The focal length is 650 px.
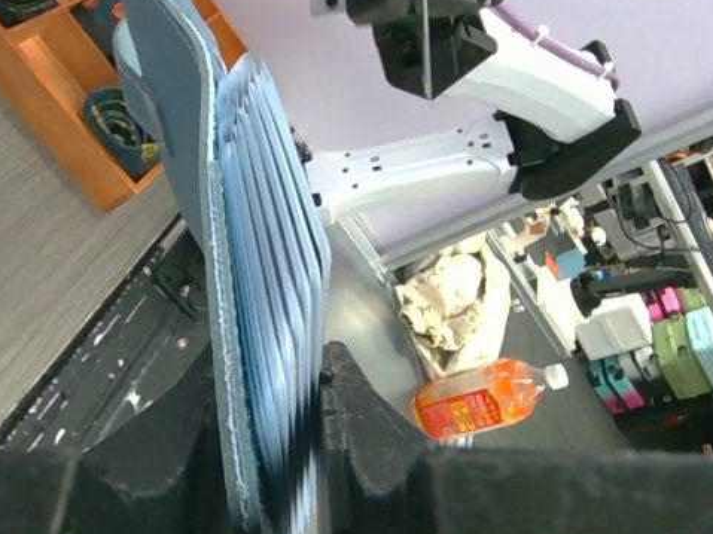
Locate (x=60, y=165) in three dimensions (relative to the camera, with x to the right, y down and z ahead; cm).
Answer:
(-27.2, -9.3, 56.4)

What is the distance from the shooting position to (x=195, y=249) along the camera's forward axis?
662mm

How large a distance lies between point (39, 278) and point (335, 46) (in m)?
0.510

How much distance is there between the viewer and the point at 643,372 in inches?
187.16

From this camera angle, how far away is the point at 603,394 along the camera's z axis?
16.112 feet

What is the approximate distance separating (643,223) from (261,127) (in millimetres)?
1057

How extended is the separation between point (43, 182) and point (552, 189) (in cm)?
46.5

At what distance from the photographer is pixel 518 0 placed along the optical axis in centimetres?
77.6

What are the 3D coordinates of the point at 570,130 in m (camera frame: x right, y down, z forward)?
(0.176, -0.114, 0.557)

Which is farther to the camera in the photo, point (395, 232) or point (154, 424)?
point (395, 232)

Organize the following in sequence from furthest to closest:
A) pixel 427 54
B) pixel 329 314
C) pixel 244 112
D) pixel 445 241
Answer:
pixel 445 241 → pixel 329 314 → pixel 427 54 → pixel 244 112

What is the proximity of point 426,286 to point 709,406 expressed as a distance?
4.508m

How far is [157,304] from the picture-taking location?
60.2cm

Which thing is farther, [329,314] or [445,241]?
[445,241]

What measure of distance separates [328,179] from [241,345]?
51.5cm

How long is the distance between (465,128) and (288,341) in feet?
1.781

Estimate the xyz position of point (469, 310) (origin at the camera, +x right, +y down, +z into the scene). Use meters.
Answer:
(0.173, 0.067, 1.032)

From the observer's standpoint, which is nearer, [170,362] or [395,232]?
[170,362]

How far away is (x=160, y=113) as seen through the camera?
0.371ft

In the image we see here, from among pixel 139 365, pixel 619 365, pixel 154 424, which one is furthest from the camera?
pixel 619 365

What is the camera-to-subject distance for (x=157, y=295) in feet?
1.990

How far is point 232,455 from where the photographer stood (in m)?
0.090

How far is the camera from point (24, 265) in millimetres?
498
